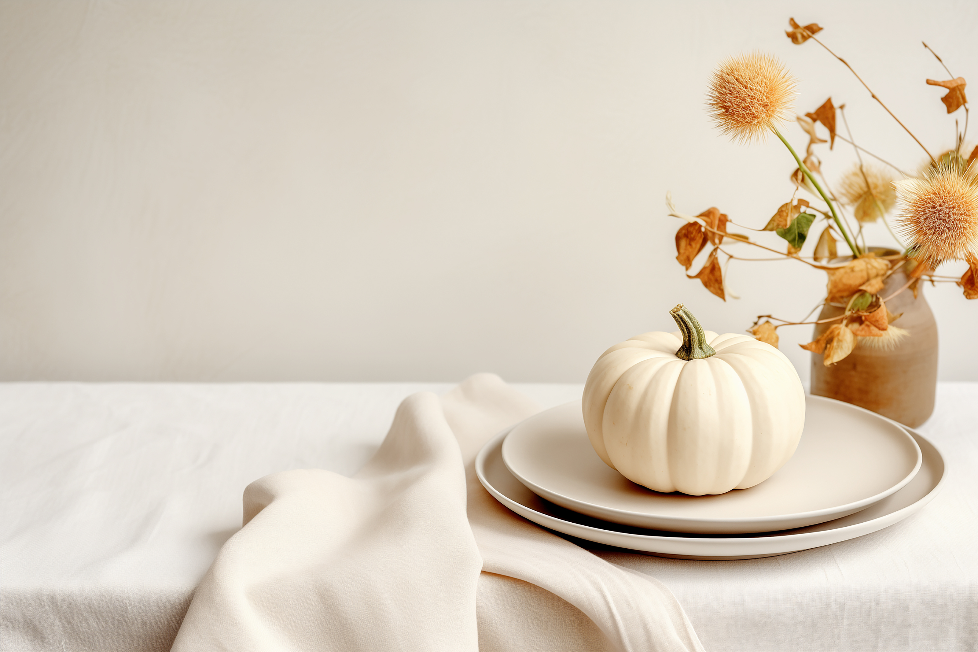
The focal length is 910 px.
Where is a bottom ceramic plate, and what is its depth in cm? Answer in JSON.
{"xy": [710, 541], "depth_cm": 47.7}
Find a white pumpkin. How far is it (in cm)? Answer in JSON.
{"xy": [693, 409], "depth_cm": 49.6}
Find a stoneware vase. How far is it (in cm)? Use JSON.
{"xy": [886, 369], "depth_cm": 65.3}
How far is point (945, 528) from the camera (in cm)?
53.8
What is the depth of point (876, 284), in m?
0.626
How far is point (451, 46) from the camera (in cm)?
91.8
